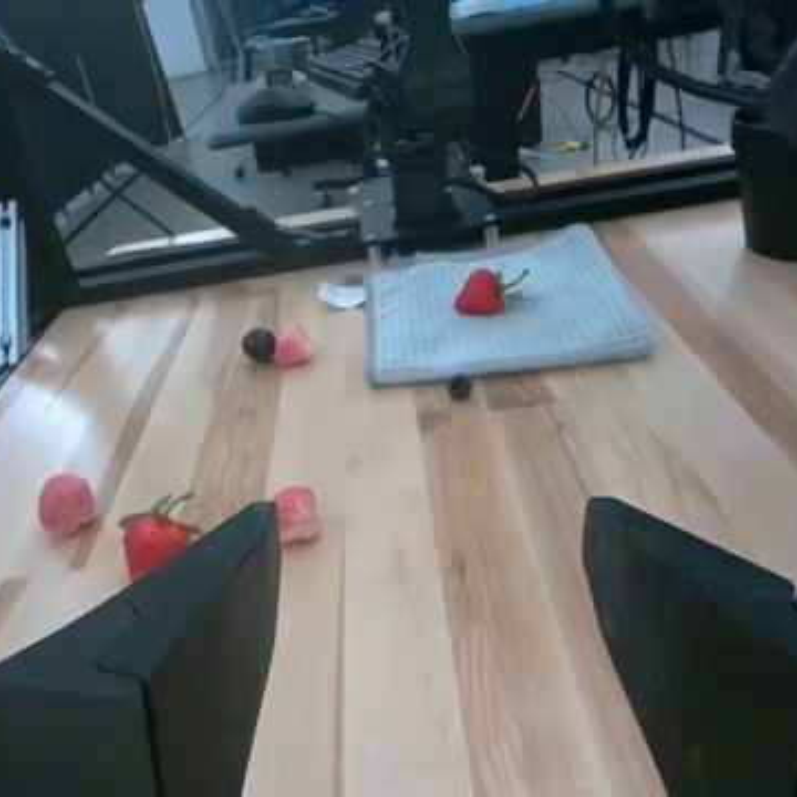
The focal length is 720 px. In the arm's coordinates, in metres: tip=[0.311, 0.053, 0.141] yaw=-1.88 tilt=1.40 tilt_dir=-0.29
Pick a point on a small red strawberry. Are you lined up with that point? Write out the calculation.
Small red strawberry: pixel (483, 288)
Where the gripper would land, going straight down: below the image
Gap right in the image ≈ 0.056 m
Gap up in the image ≈ 0.392 m
Image right, in the arm's axes = (cos(yaw), sin(yaw)) = (cos(-1.88), sin(-1.88)) = (-0.304, -0.953)
Image up, in the arm's axes = (-sin(yaw), cos(yaw)) = (0.953, -0.304)
Move = gap right × image right + gap up × image up = 0.056 × (-0.304, -0.953) + 0.392 × (0.953, -0.304) = (0.357, -0.173) m
Goal = tip + move = (0.311, 0.053) + (0.357, -0.173) = (0.668, -0.120) m
Distance to move = √(0.357² + (-0.173)²) = 0.397 m
Lined up (within 0.02 m)? 0.397 ≥ 0.02, so no
